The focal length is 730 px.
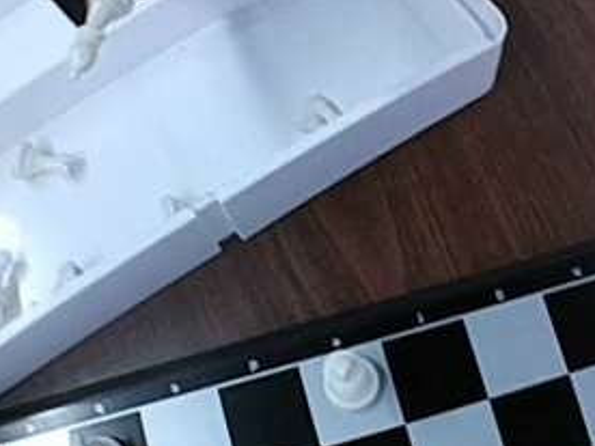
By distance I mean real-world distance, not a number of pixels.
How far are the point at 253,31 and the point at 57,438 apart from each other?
0.650 ft

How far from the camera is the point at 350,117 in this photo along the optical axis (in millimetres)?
270

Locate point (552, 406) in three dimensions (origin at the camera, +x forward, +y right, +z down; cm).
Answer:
(24.6, 9.1, 6.5)

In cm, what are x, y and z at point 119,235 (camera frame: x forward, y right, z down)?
(30.6, -7.6, 0.5)

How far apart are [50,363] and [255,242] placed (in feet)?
0.33

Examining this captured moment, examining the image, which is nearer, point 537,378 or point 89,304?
point 537,378

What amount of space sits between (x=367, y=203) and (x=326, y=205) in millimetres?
17

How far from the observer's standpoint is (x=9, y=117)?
12.43 inches

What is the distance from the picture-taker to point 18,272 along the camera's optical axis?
0.31 metres

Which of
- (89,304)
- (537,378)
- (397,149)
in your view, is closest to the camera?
(537,378)

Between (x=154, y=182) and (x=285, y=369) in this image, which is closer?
(x=285, y=369)

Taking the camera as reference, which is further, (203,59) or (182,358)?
(203,59)

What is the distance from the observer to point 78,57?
24.9 cm

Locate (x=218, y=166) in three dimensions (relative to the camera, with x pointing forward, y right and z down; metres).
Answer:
(0.311, -0.034, -0.024)

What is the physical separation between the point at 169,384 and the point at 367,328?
0.08 m

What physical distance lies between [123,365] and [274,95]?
0.13 m

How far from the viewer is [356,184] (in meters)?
0.30

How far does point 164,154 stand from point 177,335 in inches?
3.14

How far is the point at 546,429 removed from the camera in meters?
0.24

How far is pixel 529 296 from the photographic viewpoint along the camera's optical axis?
0.26m

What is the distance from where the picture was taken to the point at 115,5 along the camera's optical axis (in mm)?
241

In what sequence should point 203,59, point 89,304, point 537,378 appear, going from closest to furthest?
point 537,378, point 89,304, point 203,59

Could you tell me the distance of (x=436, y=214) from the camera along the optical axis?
29.5 centimetres
